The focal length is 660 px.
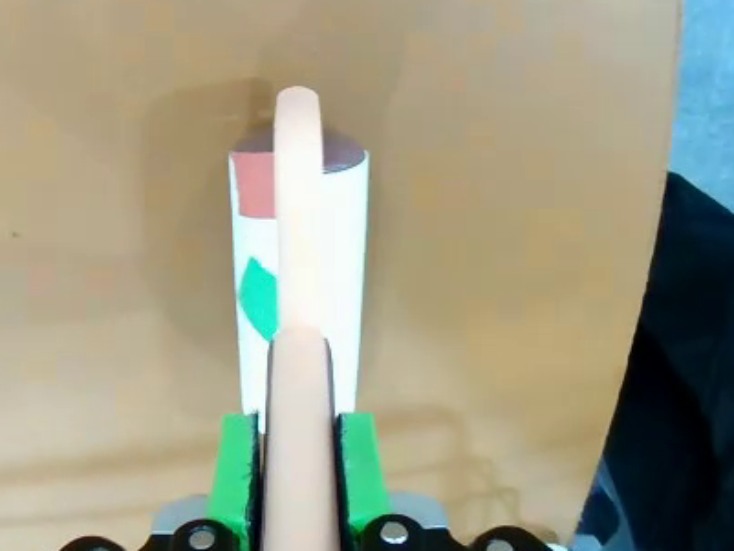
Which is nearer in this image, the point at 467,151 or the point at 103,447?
the point at 467,151

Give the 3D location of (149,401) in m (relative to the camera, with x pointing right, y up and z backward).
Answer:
(-0.088, -0.052, -0.257)

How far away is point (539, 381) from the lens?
302 millimetres

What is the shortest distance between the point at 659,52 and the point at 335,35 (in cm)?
13.2

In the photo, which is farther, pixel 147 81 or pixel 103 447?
pixel 103 447

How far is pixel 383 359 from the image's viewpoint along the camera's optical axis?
0.898 ft

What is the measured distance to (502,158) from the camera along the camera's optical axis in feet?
0.799

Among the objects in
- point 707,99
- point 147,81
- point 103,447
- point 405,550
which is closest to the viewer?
point 405,550

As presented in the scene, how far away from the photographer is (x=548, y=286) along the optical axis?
0.277 meters

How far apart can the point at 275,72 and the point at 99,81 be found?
0.058m

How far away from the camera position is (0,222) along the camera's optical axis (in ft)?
0.683

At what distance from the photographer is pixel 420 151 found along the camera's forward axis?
0.770 ft

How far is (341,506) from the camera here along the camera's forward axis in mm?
119

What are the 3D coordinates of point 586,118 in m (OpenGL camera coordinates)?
(0.086, 0.060, -0.244)

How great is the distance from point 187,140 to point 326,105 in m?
0.048

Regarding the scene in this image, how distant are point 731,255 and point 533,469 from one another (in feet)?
1.098

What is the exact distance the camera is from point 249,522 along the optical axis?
11.1cm
